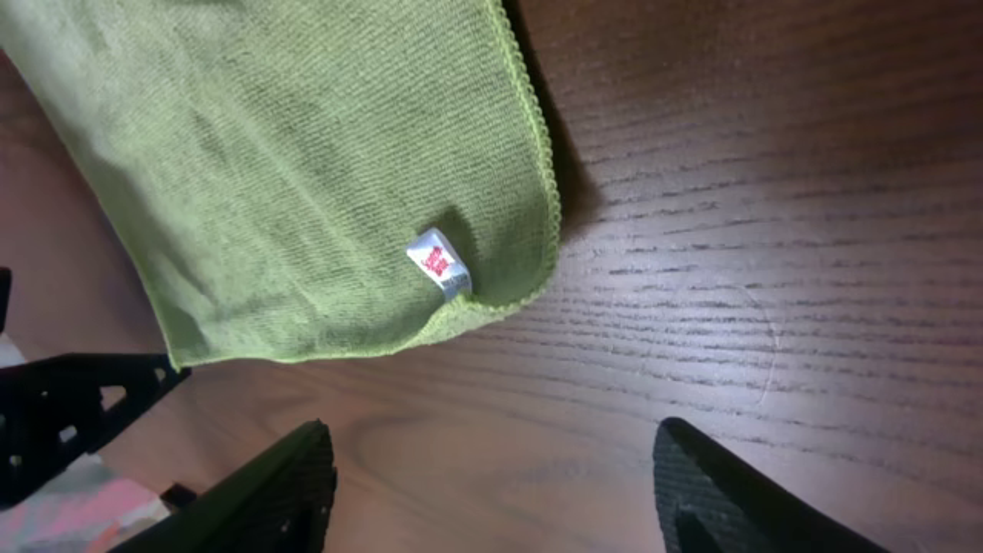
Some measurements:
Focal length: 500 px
**Suppose the cloth at pixel (292, 129) and a cup placed at the exact middle of the image trade positions. Which way does the cloth at pixel (292, 129) travel, left or right?**
right

**If you pull the cloth at pixel (292, 129) toward the centre of the photo, on which side of it are you, right or left?**
right

